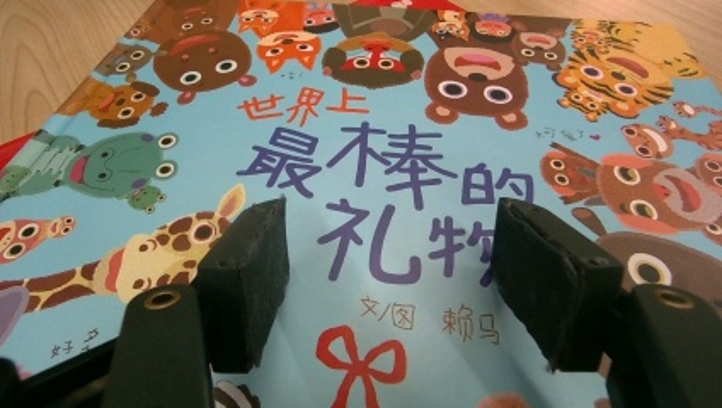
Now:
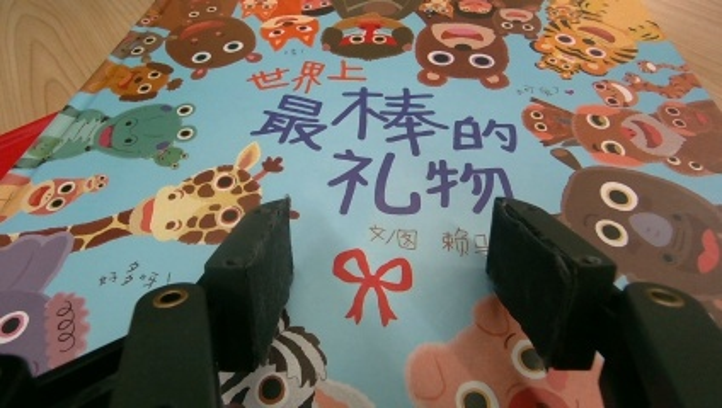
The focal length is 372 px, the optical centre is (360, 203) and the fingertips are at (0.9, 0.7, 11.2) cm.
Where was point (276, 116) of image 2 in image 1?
[266, 153]
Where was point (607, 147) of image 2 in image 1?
[636, 208]
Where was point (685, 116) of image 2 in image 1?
out of view
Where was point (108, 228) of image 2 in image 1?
[68, 284]
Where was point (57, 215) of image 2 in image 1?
[13, 264]
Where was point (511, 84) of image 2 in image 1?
[530, 124]
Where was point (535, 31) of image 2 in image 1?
[559, 61]
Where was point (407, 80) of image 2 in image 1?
[414, 115]
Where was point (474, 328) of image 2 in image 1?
out of view
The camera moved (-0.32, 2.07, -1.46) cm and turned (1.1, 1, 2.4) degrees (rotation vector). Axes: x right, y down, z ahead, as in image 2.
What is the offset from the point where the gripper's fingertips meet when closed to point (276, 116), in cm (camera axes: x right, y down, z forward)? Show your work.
Same point in image 1: (266, 153)
Lens distortion: small
Without the rotation = (266, 153) rotated by (-1.1, -1, -2.4) degrees = (257, 164)
Parallax in y = 164 − 116 = 48 px
Pixels from centre = 164 − 203 = -39 px
Depth = (focal length × move down − pixels from centre × move ahead) ÷ parallax = (372 × 2.07 − (-39) × (-1.46)) ÷ 48 = (770.04 − 56.94) ÷ 48 = 713.1 ÷ 48 = 14.9 cm
Right of the camera = (x − centre x) × depth ÷ focal length = (276 − 360) × 14.9 ÷ 372 = -3.4 cm
Down from the camera = (y − centre y) × depth ÷ focal length = (116 − 203) × 14.9 ÷ 372 = -3.5 cm
Offset = (right, down, depth) − fingertips = (-3.4, -3.5, 14.9) − (0.9, 0.7, 11.2) = (-4.3, -4.2, 3.7) cm
Between the fingers? no
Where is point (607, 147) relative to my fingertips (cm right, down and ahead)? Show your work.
Same point in image 1: (636, 208)
Lens distortion: small
Without the rotation = (636, 208) rotated by (-1.1, -1, -2.4) degrees = (626, 204)
Parallax in y = 204 − 147 = 57 px
Pixels from centre = 204 − 203 = 1 px
Depth = (focal length × move down − pixels from centre × move ahead) ÷ parallax = (372 × 2.07 − 1 × (-1.46)) ÷ 57 = (770.04 − (-1.46)) ÷ 57 = 771.5 ÷ 57 = 13.5 cm
Right of the camera ≈ 9.1 cm
Down from the camera ≈ -2.1 cm
Offset = (right, down, depth) − fingertips = (9.1, -2.1, 13.5) − (0.9, 0.7, 11.2) = (8.2, -2.8, 2.3) cm
Between the fingers? no
